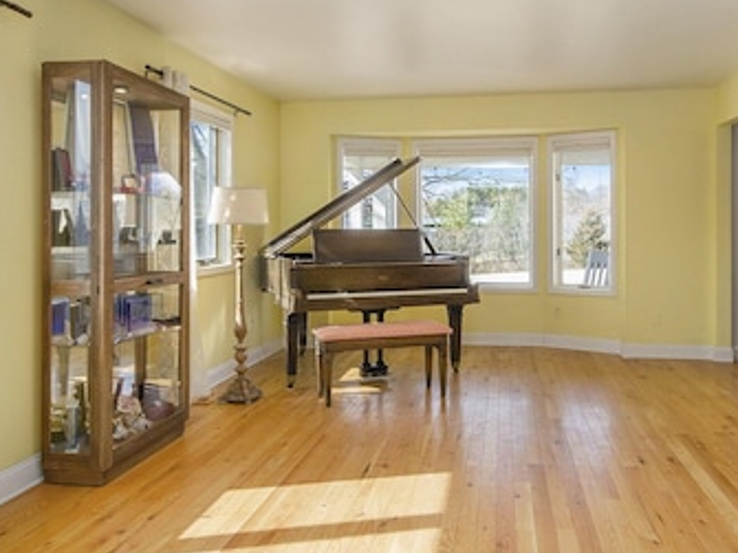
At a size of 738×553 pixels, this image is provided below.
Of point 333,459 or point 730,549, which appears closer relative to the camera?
point 730,549

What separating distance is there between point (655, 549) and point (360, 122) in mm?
5223

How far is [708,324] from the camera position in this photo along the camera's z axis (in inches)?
253

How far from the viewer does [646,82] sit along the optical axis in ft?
20.1

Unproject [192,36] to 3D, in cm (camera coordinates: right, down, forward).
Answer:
(-115, -157, 475)

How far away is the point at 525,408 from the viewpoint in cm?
473

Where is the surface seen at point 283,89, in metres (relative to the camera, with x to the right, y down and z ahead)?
(-0.76, -1.68, 6.50)

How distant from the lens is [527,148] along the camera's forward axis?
7.27m

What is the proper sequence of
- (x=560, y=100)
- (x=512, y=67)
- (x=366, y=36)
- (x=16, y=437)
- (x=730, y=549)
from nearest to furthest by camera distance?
1. (x=730, y=549)
2. (x=16, y=437)
3. (x=366, y=36)
4. (x=512, y=67)
5. (x=560, y=100)

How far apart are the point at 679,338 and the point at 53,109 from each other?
5490 mm

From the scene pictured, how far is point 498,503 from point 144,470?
5.78 ft

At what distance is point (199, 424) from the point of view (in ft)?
14.7

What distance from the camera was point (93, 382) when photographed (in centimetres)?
341

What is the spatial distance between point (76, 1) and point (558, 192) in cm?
486

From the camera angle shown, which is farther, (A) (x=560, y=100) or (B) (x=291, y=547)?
(A) (x=560, y=100)

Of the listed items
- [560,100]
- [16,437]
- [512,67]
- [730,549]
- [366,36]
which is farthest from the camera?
[560,100]

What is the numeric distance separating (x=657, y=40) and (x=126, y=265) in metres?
3.72

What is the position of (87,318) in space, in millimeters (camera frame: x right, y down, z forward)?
(-1333, 200, 3450)

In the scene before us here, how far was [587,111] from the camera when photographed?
6.61 meters

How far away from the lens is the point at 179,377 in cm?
425

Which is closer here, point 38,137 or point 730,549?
point 730,549

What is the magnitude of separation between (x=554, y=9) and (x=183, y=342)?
2.90 m

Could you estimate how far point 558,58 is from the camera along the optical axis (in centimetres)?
531
